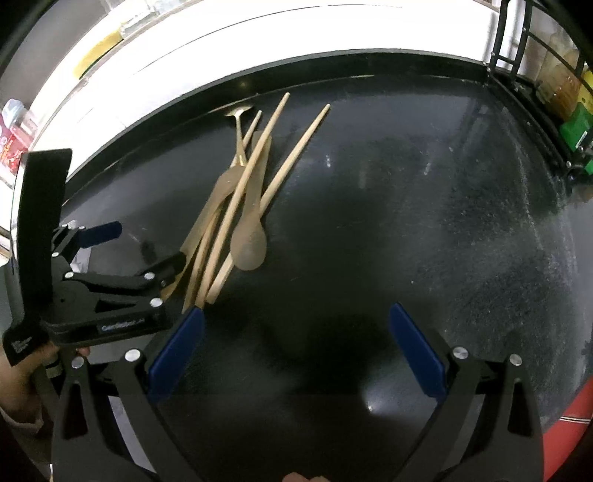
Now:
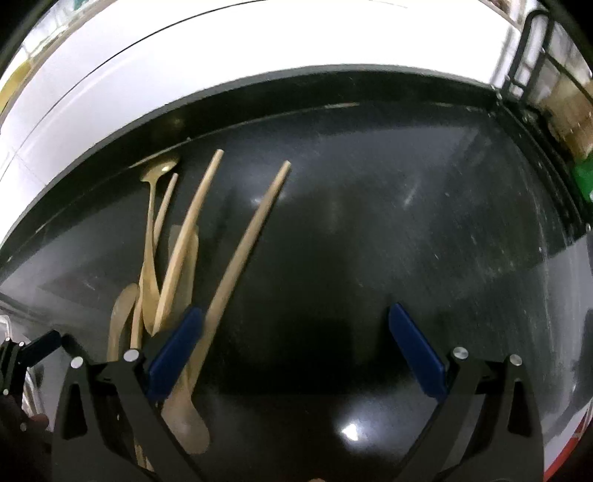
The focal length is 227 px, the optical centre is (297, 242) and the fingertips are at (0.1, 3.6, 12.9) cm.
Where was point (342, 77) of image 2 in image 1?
[360, 57]
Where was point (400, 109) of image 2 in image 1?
[405, 80]
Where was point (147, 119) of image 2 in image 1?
[226, 79]
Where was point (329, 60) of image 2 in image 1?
[351, 46]
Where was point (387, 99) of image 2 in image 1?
[395, 72]
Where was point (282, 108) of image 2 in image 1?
[322, 76]
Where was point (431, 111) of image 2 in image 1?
[431, 82]
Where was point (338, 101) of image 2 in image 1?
[360, 73]
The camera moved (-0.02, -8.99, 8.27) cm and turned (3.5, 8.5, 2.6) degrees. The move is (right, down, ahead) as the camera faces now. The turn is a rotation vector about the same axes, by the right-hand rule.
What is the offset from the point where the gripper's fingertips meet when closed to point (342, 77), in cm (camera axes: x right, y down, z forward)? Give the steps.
In image 1: (360, 57)
Lens distortion: too large to triangulate
Depth ≈ 16.9 cm
Right of the camera ≈ 4.2 cm
Down from the camera ≈ -15.7 cm
Offset = (right, down, depth) - fingertips = (4.2, -15.7, 16.9) - (0.1, 3.6, 12.9) = (4.1, -19.3, 4.0) cm
Between the fingers? no
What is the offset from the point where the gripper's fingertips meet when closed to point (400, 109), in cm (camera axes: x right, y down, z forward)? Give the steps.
In image 1: (405, 80)
Lens distortion: too large to triangulate
Depth ≈ 19.9 cm
Right of the camera ≈ 11.3 cm
Down from the camera ≈ -14.7 cm
Offset = (right, down, depth) - fingertips = (11.3, -14.7, 19.9) - (0.1, 3.6, 12.9) = (11.2, -18.3, 7.0) cm
Between the fingers? no
